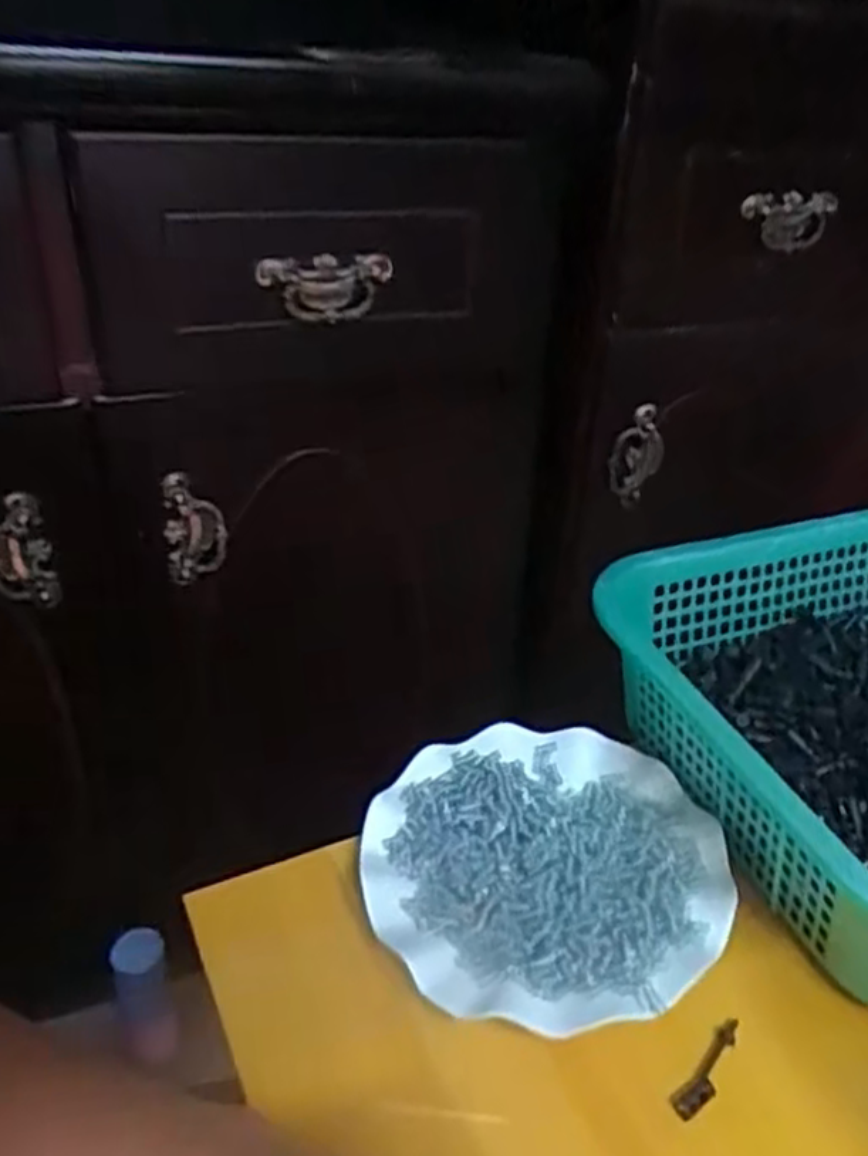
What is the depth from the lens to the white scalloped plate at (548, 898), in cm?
48.8
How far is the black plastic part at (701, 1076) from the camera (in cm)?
42.1
